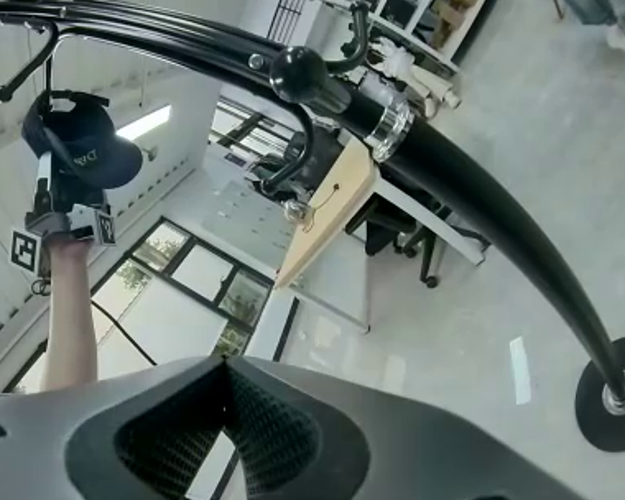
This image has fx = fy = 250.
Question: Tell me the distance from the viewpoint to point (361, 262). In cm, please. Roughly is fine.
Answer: 250

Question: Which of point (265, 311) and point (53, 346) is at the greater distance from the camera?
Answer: point (265, 311)

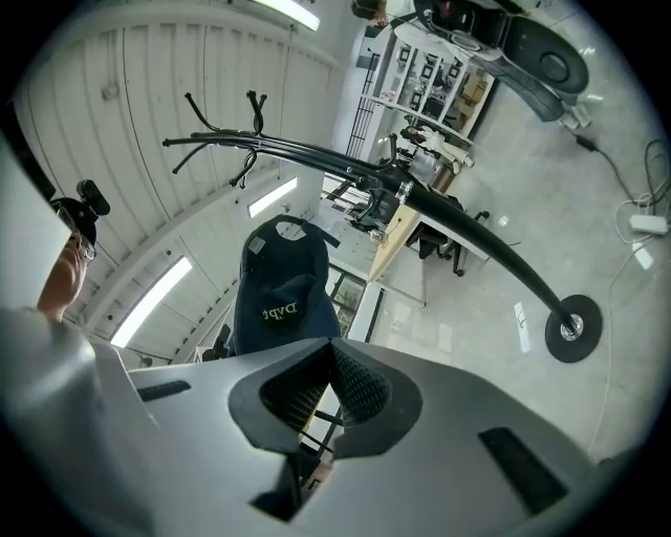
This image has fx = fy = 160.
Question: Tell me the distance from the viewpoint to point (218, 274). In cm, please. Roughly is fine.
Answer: 238

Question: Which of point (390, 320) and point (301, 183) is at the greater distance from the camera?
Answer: point (301, 183)

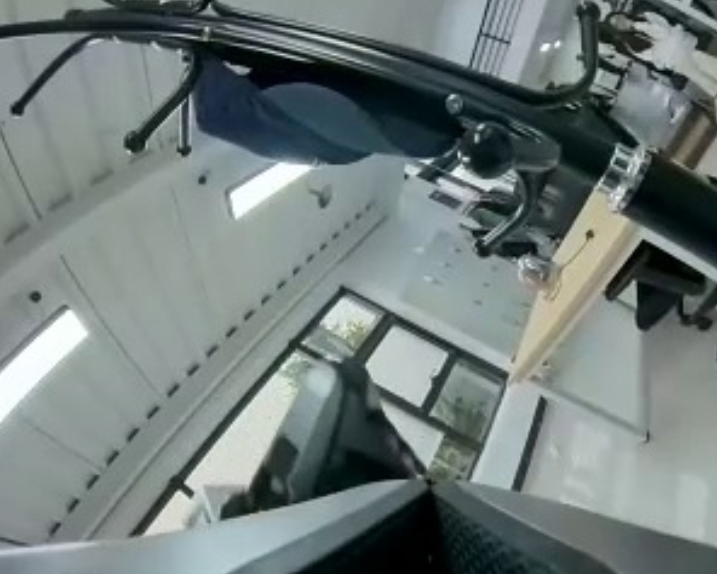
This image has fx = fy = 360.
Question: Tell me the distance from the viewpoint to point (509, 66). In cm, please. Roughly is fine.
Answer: 662

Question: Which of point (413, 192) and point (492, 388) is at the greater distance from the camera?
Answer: point (413, 192)

